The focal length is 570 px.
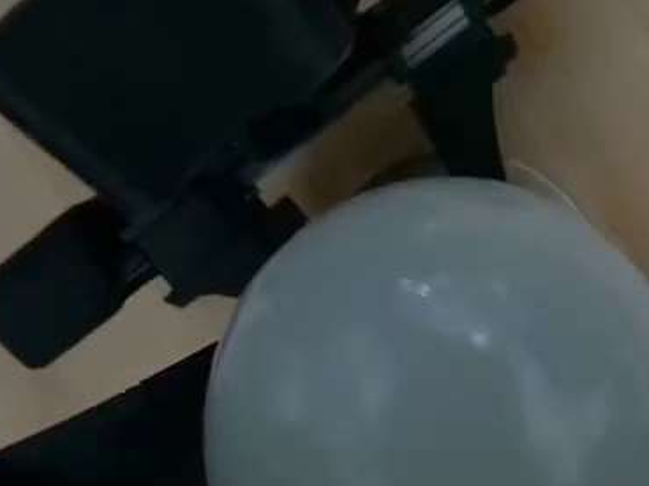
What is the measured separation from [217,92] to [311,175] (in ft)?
0.413

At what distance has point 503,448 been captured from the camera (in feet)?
0.201

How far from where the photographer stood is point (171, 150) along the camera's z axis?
0.307 ft

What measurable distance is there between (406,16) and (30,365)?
128mm

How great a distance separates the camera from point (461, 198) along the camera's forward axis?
70mm

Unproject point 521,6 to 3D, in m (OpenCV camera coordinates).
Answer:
(0.067, -0.081, 0.185)

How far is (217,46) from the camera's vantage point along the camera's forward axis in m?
0.085

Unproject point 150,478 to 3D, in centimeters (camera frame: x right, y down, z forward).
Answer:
(-1.8, 2.5, 6.4)

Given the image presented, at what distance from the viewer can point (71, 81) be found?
8.7 cm

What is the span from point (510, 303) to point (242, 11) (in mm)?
54

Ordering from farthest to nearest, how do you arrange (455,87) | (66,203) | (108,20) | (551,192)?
(66,203) → (551,192) → (455,87) → (108,20)

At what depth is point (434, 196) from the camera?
0.233ft

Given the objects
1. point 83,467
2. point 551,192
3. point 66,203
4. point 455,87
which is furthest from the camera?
point 66,203

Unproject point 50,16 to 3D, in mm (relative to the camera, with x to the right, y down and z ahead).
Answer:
(-36, -31, 83)

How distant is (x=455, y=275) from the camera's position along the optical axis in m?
0.064

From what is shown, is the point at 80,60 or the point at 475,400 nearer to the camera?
the point at 475,400

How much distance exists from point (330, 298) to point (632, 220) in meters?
0.156

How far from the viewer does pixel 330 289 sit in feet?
0.221

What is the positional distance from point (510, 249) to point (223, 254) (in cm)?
9.3

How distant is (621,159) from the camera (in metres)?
0.181

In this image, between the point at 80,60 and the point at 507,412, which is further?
the point at 80,60
